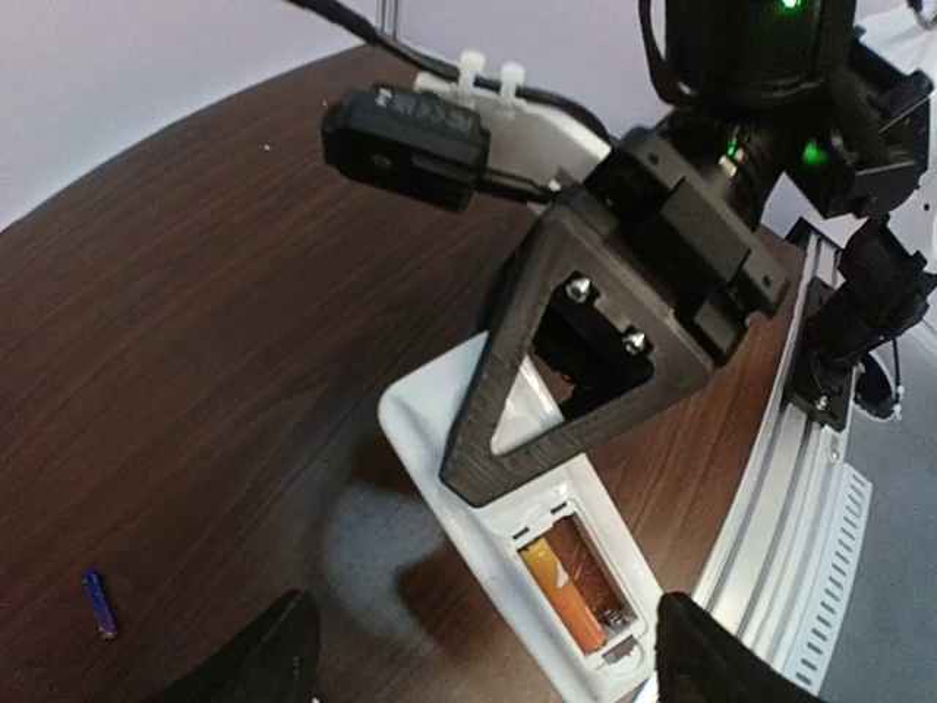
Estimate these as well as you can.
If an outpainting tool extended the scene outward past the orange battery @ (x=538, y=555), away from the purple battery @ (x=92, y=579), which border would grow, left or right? right
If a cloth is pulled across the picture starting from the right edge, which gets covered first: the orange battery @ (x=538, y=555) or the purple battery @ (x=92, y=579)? the orange battery
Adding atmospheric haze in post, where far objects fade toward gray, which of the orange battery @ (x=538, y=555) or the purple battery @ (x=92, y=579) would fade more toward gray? the purple battery
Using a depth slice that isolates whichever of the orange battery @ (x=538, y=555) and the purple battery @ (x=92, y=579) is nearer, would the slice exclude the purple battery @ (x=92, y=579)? yes
